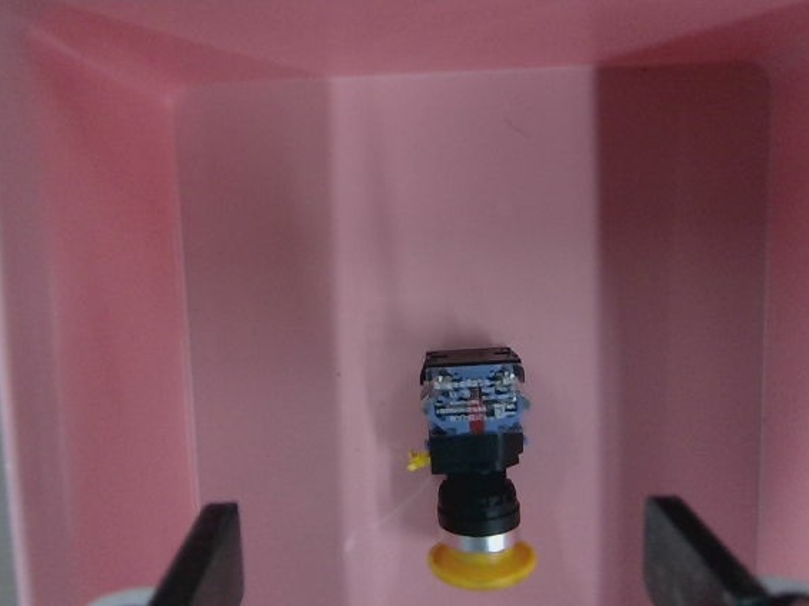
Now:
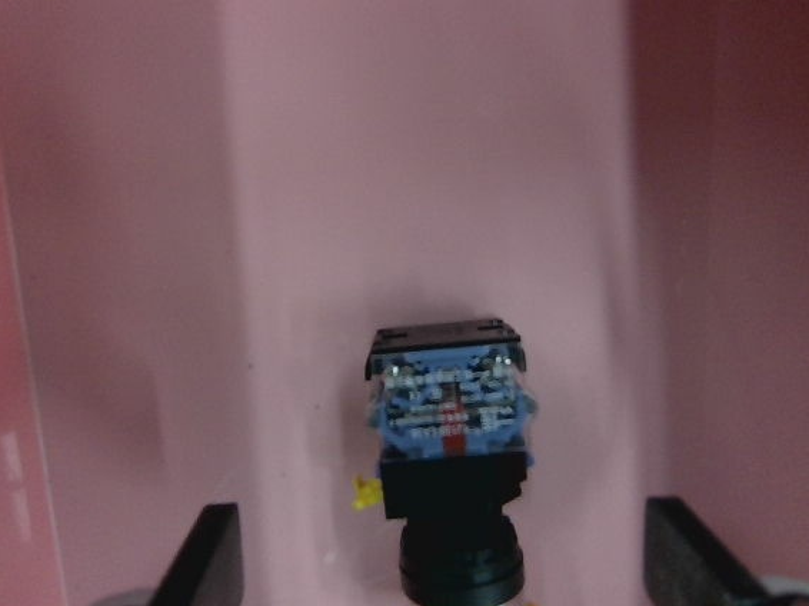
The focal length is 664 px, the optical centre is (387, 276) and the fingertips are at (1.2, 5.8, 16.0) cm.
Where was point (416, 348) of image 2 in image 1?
[454, 364]
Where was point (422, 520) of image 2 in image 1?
[455, 476]
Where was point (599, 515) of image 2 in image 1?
[574, 481]
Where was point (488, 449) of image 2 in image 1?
[498, 430]
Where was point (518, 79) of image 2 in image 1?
[523, 188]
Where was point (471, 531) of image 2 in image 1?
[486, 484]
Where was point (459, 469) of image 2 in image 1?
[479, 443]
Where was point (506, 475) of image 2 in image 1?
[510, 448]
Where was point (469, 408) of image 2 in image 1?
[487, 403]
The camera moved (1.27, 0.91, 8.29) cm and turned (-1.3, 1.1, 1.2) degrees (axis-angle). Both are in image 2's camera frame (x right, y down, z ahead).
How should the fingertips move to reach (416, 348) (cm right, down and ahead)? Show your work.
In image 1: (454, 364)
Lens distortion: small
With the camera's turn undone = (454, 364) rotated by (1.3, -1.1, -1.2) degrees = (443, 347)
Shift in x = 443 - 416 = 27 px
Pixels from centre = 443 - 387 = 56 px
Depth = (focal length * move right - pixels from centre * move ahead) / shift = (664 * 1.27 - 56 * 8.29) / 27 = (843.28 - 464.24) / 27 = 379.04 / 27 = 14.0 cm
Right of the camera = (x - centre x) * depth / focal length = (416 - 387) * 14.0 / 664 = 0.6 cm
Down from the camera = (y - centre y) * depth / focal length = (348 - 276) * 14.0 / 664 = 1.5 cm
Offset = (right, down, depth) - fingertips = (0.6, 1.5, 14.0) - (1.2, 5.8, 16.0) = (-0.6, -4.3, -2.0) cm
Between the fingers? no
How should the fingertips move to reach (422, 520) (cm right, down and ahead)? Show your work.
In image 1: (455, 476)
Lens distortion: small
With the camera's turn undone = (455, 476) rotated by (1.3, -1.1, -1.2) degrees = (446, 458)
Shift in y = 458 - 520 = -62 px
Pixels from centre = 458 - 276 = 182 px
Depth = (focal length * move down - pixels from centre * move ahead) / shift = (664 * 0.91 - 182 * 8.29) / (-62) = (604.24 - 1508.78) / (-62) = -904.54 / (-62) = 14.6 cm
Right of the camera = (x - centre x) * depth / focal length = (422 - 387) * 14.6 / 664 = 0.8 cm
Down from the camera = (y - centre y) * depth / focal length = (520 - 276) * 14.6 / 664 = 5.4 cm
Offset = (right, down, depth) - fingertips = (0.8, 5.4, 14.6) - (1.2, 5.8, 16.0) = (-0.4, -0.4, -1.4) cm
Between the fingers? yes
